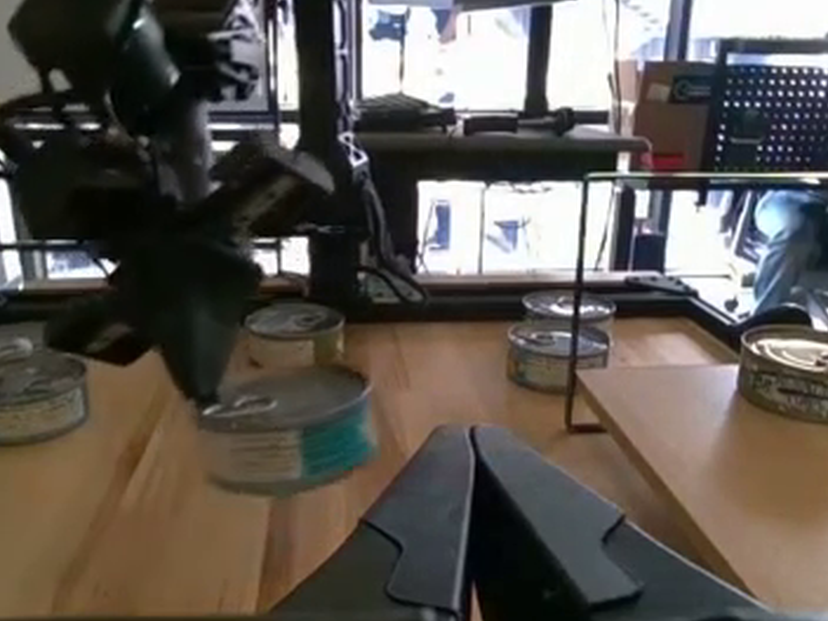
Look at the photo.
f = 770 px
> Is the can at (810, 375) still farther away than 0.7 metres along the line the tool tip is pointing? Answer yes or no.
no
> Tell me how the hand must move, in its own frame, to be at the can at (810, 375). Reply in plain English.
Measured from the fingertips in the end effector's frame, the can at (810, 375) lies 0.232 metres to the right, 0.132 metres down and 0.324 metres forward.
